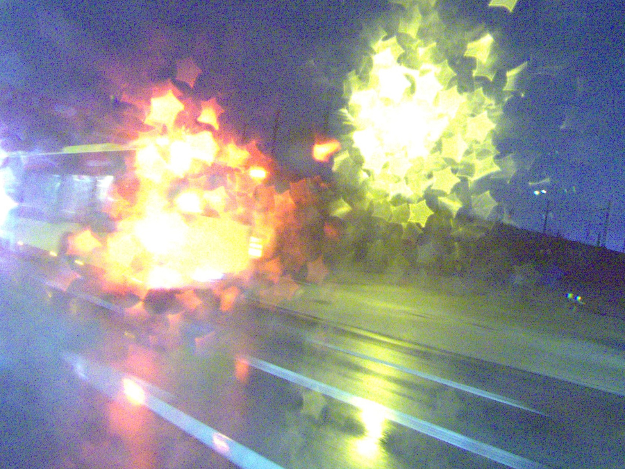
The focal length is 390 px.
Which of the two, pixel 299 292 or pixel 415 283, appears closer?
pixel 299 292

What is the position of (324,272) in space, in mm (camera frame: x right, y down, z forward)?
(611, 1800, 18594)

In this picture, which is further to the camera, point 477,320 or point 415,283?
point 415,283

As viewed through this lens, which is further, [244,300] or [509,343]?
[244,300]

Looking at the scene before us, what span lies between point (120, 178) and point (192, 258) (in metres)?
2.29

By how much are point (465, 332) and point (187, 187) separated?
6531 mm

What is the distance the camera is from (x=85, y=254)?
8239mm

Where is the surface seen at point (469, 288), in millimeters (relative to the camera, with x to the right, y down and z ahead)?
(8333, 2751, 20002)

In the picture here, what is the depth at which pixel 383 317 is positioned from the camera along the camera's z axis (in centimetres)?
917

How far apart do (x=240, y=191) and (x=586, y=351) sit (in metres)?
7.97

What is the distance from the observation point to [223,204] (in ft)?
24.3

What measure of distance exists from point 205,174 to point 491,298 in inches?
568

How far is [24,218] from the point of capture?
10847 mm

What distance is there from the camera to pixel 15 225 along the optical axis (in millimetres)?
10947

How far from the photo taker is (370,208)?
1455 inches

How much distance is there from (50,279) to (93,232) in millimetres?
1863

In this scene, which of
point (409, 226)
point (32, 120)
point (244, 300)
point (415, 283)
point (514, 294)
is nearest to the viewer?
point (244, 300)

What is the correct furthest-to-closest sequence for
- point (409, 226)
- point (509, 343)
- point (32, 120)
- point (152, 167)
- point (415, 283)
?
point (409, 226)
point (32, 120)
point (415, 283)
point (509, 343)
point (152, 167)

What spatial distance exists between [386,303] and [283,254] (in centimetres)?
1115

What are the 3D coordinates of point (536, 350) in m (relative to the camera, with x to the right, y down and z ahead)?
(4.45, 2.22, 7.42)

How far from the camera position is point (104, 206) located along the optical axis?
8.15 m

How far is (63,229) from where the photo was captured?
892 centimetres

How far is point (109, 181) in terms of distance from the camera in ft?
26.1
